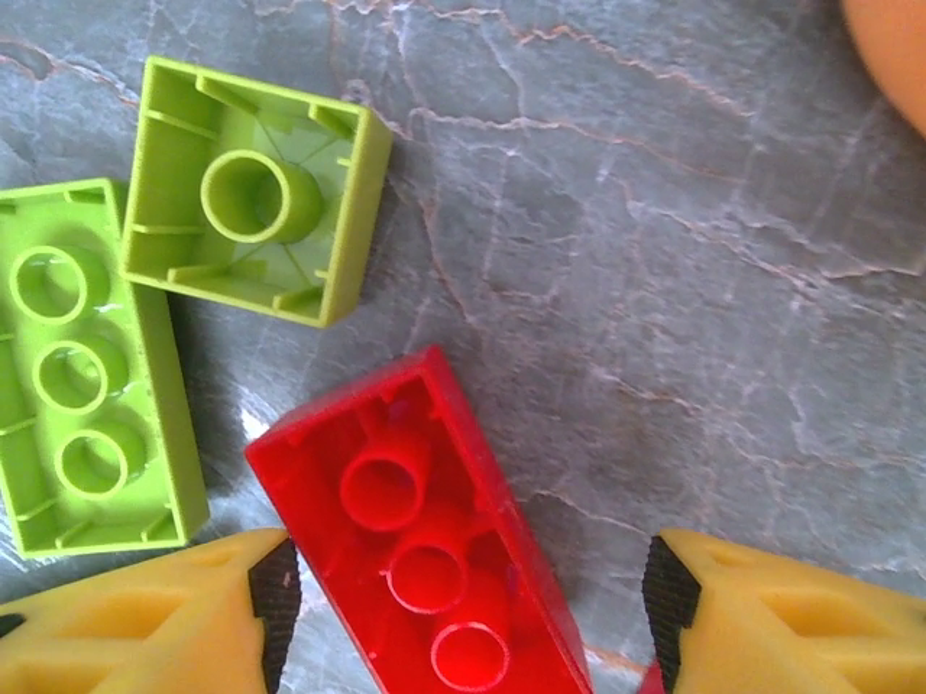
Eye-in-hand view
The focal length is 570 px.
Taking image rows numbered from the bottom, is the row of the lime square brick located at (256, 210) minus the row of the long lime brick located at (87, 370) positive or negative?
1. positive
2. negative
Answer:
1
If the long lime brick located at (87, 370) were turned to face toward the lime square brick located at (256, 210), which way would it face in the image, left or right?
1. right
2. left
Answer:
1
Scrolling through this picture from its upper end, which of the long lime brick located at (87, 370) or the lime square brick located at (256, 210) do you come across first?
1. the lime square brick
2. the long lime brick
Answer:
1
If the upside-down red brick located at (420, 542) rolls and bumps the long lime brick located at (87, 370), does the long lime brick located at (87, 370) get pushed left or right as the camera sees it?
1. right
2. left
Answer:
2
